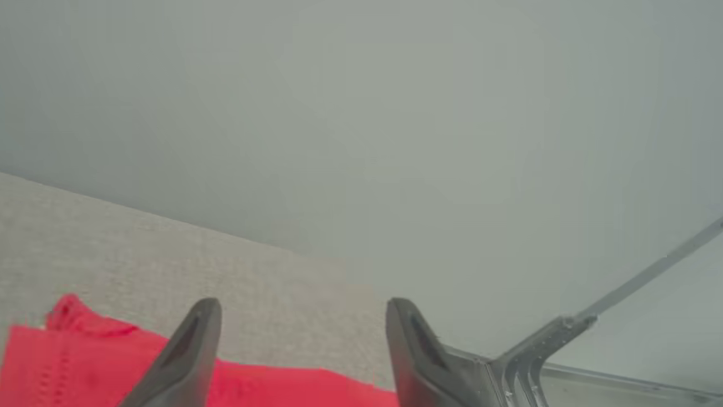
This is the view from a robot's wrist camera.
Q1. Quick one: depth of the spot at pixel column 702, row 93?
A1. Somewhere near 22.4 in.

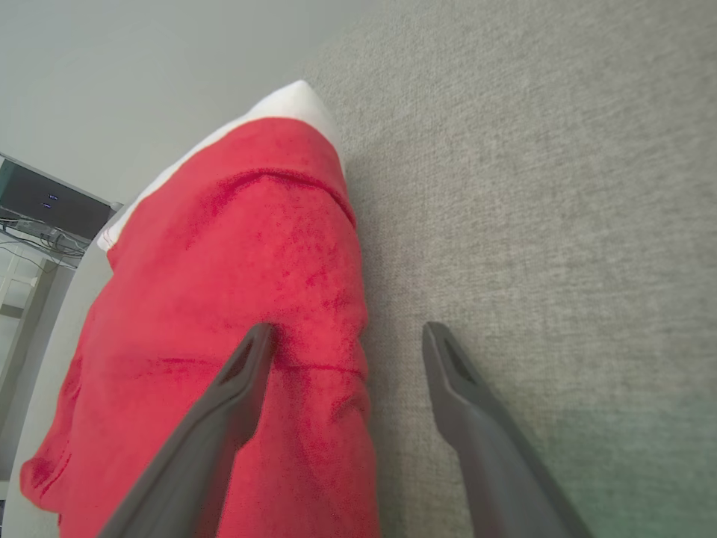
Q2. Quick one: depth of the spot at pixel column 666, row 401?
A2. Somewhere near 3.0 in.

